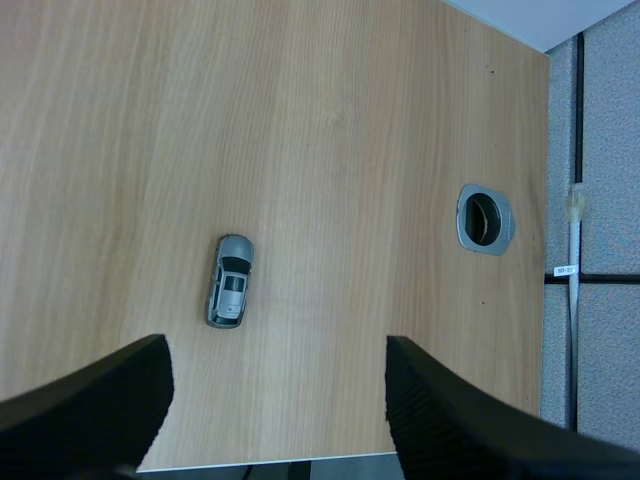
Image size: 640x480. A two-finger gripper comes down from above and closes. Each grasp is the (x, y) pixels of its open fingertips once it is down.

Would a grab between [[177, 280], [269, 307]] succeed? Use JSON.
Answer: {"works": true}

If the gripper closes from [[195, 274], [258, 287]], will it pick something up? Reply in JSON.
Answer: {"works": true}

